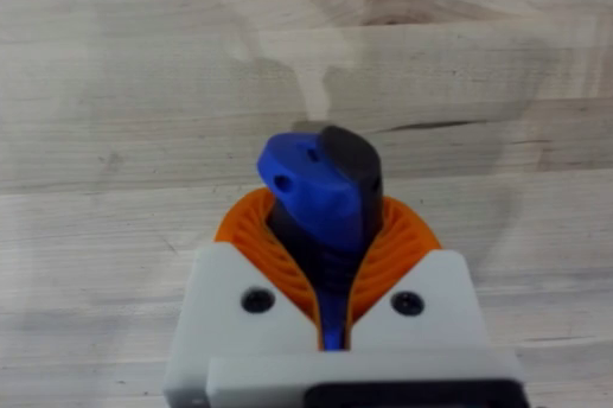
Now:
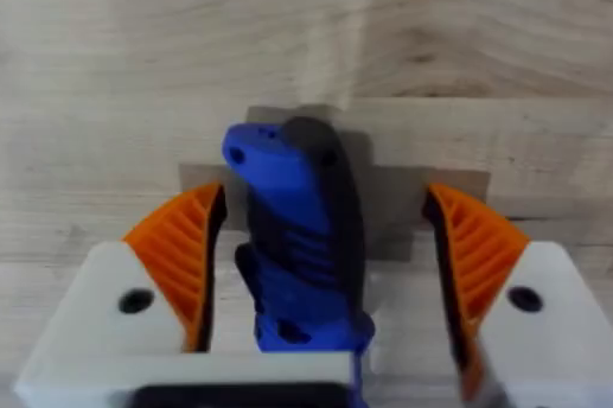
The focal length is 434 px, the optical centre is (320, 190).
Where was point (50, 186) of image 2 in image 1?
[96, 117]
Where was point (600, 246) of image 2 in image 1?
[529, 142]
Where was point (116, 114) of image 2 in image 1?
[154, 50]
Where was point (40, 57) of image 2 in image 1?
[98, 6]
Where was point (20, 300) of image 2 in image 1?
[59, 230]
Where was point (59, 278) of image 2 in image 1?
[96, 204]
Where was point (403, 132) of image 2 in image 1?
[373, 53]
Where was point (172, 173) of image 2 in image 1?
[196, 100]
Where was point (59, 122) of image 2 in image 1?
[108, 60]
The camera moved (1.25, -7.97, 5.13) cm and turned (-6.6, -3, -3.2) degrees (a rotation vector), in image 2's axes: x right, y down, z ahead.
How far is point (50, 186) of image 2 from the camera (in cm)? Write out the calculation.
Match in image 1: (96, 117)
Lens distortion: small
Corrected for the turn = (96, 117) rotated by (6.6, 3, 3.2) degrees = (124, 55)
Disparity in y = 55 - 186 = -131 px
Pixels from centre = 55 - 190 = -135 px
Depth = (focal length * move down - pixels from centre * move ahead) / disparity = (434 * (-7.97) - (-135) * 5.13) / (-131) = (-3458.98 - (-692.55)) / (-131) = -2766.43 / (-131) = 21.1 cm
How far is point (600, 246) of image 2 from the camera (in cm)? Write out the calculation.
Match in image 1: (529, 142)
Lens distortion: small
Corrected for the turn = (529, 142) rotated by (6.6, 3, 3.2) degrees = (566, 102)
Disparity in y = 102 - 246 = -144 px
Pixels from centre = 102 - 190 = -88 px
Depth = (focal length * move down - pixels from centre * move ahead) / disparity = (434 * (-7.97) - (-88) * 5.13) / (-144) = (-3458.98 - (-451.44)) / (-144) = -3007.54 / (-144) = 20.9 cm
